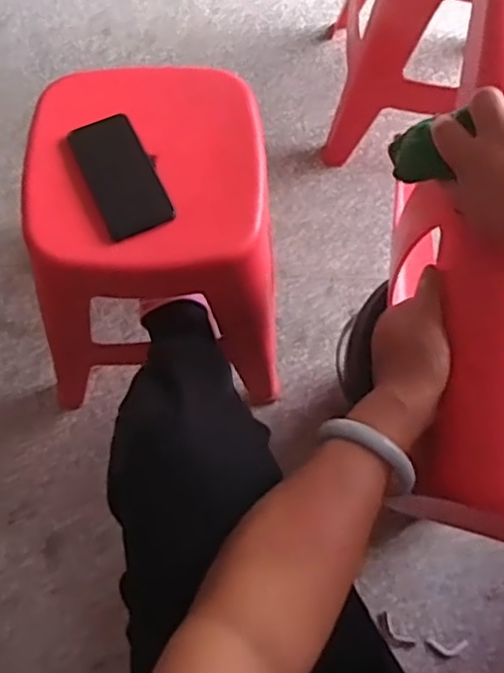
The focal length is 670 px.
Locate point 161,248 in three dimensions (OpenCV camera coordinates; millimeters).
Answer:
(-105, -101, 754)

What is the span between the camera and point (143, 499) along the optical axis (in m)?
0.51

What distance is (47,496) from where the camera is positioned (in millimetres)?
1130

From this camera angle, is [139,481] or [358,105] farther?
[358,105]

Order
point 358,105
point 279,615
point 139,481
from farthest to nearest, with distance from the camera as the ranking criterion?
point 358,105 > point 139,481 > point 279,615

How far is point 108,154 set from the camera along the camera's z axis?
750mm

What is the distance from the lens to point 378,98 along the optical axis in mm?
1152

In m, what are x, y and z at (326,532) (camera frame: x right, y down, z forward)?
(0.046, 0.123, 0.453)

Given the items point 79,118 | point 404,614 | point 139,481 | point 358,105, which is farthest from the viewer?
point 358,105

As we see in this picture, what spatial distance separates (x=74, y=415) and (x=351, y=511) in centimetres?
78.5

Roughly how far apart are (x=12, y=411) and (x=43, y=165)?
585 millimetres

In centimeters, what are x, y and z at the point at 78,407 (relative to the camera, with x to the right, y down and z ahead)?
(-29.1, 11.6, 112.4)

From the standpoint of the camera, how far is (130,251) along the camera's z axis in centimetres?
74.8

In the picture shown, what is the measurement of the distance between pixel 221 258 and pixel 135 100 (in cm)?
21.4

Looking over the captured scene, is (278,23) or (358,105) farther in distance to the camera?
(278,23)

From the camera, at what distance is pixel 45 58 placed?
132.9 cm

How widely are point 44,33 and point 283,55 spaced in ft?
1.71

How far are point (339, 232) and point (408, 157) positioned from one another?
0.70 meters

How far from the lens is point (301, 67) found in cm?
139.3

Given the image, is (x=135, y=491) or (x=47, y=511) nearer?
(x=135, y=491)

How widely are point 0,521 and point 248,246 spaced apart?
27.93 inches

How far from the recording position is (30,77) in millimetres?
1314

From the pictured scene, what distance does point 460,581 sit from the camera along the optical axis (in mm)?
1093
